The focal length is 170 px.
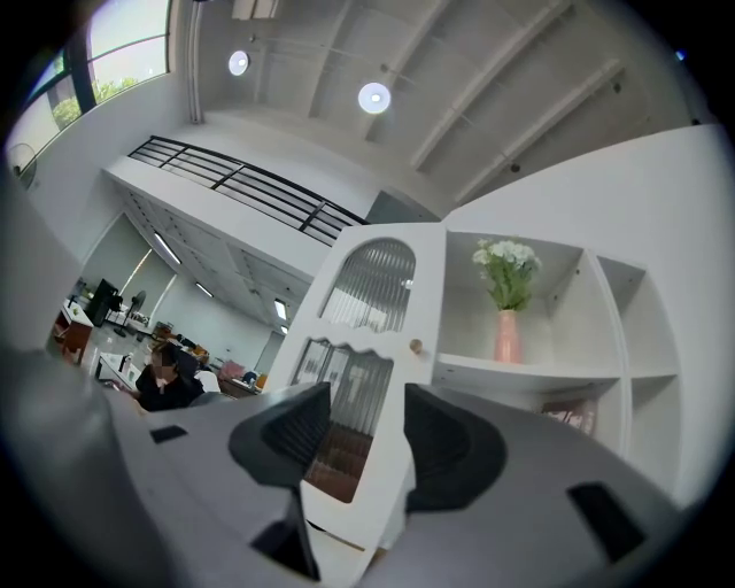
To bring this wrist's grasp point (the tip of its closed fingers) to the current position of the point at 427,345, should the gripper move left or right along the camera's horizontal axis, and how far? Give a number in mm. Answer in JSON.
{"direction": "right", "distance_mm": 100}

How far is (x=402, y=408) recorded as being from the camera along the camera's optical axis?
0.720 ft

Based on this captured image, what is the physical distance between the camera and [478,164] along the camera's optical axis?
3236mm

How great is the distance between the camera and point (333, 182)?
281.1cm

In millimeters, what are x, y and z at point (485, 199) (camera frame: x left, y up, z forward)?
(-1251, 1045, 1511)

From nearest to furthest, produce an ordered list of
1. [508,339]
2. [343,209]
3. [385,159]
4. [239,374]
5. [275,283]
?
[508,339]
[343,209]
[275,283]
[385,159]
[239,374]

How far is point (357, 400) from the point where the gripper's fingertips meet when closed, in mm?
176

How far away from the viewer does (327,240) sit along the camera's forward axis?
2287 mm

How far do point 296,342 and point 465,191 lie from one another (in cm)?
540.4

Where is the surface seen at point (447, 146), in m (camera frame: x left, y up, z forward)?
(-1.858, 3.544, 3.122)

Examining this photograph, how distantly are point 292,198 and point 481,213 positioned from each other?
8.129 ft

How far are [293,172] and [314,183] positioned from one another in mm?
420

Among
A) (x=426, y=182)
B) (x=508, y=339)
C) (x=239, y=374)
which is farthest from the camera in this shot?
(x=239, y=374)

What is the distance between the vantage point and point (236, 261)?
2.222 meters

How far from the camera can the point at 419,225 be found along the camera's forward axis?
1.369 feet

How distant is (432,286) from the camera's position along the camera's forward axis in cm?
31.3

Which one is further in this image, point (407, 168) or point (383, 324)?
point (407, 168)

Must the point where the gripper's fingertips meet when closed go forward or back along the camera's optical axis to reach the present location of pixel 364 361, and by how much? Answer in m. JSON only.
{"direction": "forward", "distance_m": 0.170}

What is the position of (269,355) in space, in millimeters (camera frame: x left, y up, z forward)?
(3647, -2171, 5699)

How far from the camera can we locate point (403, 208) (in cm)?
357.9

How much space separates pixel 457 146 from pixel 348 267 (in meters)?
4.823

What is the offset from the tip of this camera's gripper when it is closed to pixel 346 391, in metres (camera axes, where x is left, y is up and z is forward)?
(0.029, -0.100, 0.152)

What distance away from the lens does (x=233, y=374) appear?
4622mm

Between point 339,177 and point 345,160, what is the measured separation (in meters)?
0.615

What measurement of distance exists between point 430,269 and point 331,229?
231.8cm

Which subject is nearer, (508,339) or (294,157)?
(508,339)

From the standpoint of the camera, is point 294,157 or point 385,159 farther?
point 385,159
